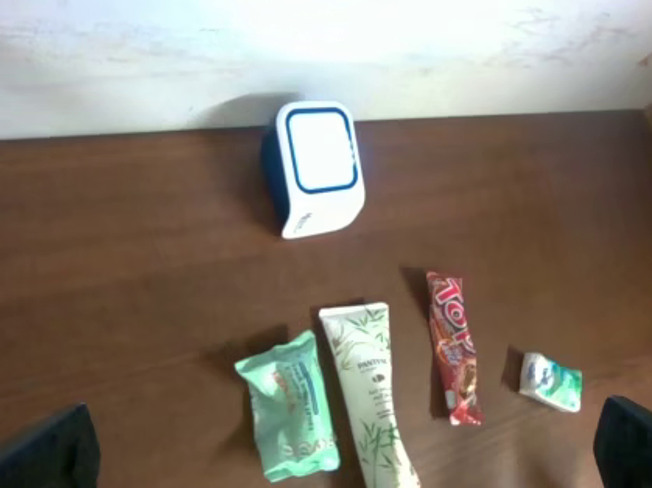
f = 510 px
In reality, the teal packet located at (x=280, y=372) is 6.8 cm wide.
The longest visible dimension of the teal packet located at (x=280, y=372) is 11.4 cm.
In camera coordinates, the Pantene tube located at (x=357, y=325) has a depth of 52.6 cm.
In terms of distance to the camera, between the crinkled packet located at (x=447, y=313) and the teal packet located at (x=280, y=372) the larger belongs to the crinkled packet.
